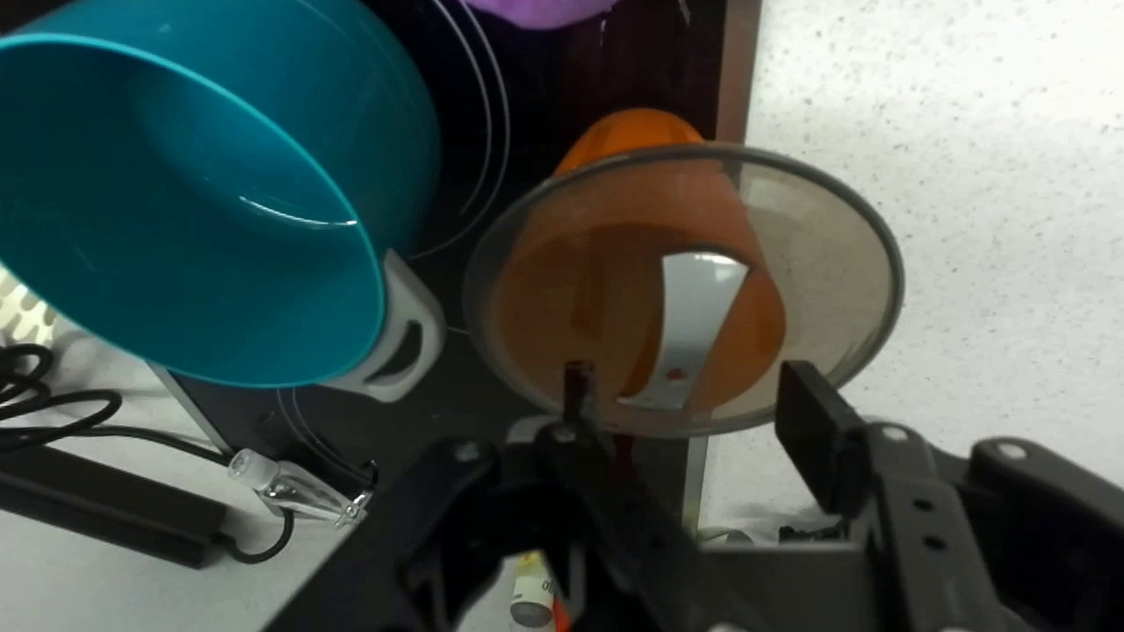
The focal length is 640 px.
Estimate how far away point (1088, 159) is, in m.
0.214
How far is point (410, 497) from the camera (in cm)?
10.5
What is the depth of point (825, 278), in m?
0.153
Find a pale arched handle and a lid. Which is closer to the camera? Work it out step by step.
Pale arched handle: pixel (411, 304), depth ≈ 17.5 cm
Lid: pixel (692, 264), depth ≈ 14.5 cm
Depths: 14.5 < 17.5
Closer to the camera: lid
